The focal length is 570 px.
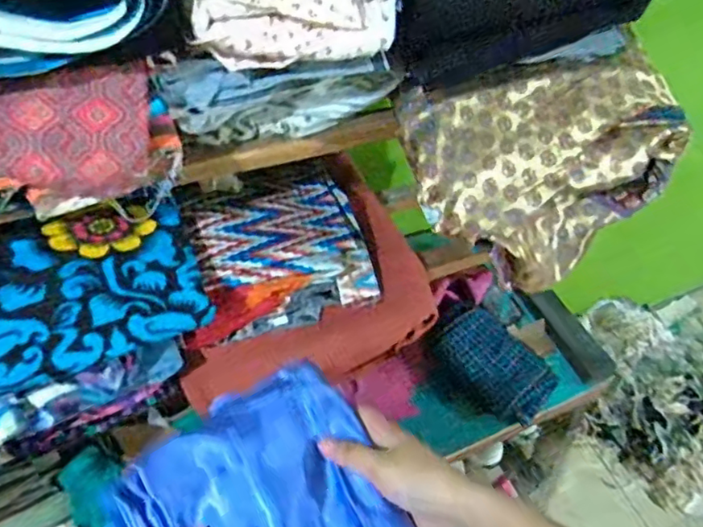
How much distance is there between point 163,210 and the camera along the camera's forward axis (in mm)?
608

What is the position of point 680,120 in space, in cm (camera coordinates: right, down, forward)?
(33.4, -14.4, 53.3)

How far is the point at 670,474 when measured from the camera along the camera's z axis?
1.38 metres

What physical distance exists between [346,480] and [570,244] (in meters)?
0.33

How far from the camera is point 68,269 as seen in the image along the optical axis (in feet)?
1.81

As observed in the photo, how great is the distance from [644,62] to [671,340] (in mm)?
1309

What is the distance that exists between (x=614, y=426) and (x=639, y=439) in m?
0.07

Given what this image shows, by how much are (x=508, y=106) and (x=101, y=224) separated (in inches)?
16.17

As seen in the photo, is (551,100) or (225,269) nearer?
(551,100)

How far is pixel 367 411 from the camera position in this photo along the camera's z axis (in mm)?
478

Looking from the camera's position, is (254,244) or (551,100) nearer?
(551,100)

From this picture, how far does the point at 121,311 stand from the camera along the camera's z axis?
0.54m

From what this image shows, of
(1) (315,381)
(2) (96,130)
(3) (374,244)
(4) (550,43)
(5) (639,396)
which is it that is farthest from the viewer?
(5) (639,396)

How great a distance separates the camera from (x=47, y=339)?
0.51 m

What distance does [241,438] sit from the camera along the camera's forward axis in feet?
1.49

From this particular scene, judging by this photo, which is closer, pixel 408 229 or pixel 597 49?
pixel 597 49

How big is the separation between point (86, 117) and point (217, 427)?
24.3 cm

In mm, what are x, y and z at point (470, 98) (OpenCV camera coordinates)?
(119, -164, 543)

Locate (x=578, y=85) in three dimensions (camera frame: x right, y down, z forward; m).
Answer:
(0.229, -0.179, 0.538)

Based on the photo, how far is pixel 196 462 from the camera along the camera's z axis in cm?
44.2

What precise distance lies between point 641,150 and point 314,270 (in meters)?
0.36

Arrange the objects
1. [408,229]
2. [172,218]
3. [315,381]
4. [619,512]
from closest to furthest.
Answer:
[315,381]
[172,218]
[408,229]
[619,512]

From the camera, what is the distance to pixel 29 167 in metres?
0.42
